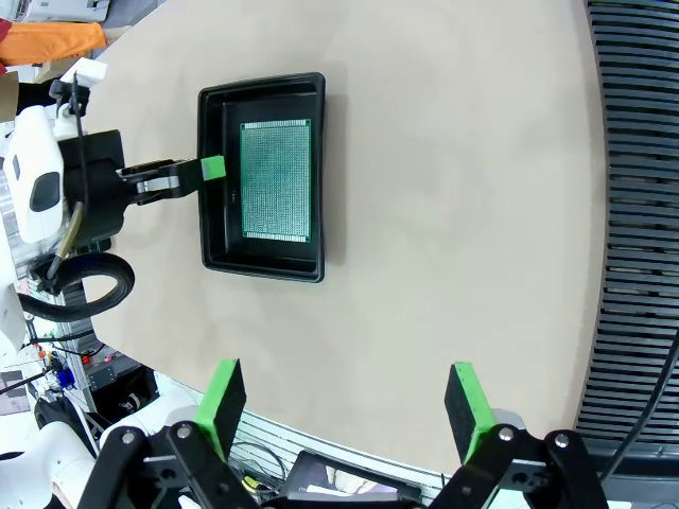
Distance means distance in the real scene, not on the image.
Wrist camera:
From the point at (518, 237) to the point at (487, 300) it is 5.9 cm.
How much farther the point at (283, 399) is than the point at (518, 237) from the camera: 18.0 cm.
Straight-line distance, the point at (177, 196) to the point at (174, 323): 31.7 cm.
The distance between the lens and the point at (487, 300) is 29.5 cm.
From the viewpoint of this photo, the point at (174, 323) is 54.4 cm away.
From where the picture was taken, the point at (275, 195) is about 37.2 cm away.
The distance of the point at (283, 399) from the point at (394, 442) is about 15.0 cm.
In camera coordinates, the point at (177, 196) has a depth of 29.1 cm.
